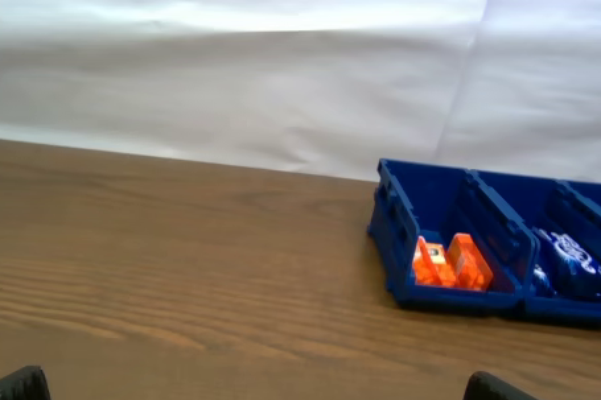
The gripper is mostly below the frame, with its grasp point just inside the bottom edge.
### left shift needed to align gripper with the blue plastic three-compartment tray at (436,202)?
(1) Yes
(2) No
2

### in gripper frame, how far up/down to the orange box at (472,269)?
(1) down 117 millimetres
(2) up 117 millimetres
1

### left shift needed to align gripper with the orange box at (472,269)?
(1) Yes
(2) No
2

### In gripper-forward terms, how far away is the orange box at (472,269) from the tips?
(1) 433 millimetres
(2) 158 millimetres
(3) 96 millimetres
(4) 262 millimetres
4

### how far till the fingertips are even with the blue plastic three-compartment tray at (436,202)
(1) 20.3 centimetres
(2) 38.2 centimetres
2

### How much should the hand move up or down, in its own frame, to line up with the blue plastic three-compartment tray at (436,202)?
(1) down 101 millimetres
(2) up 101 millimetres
1

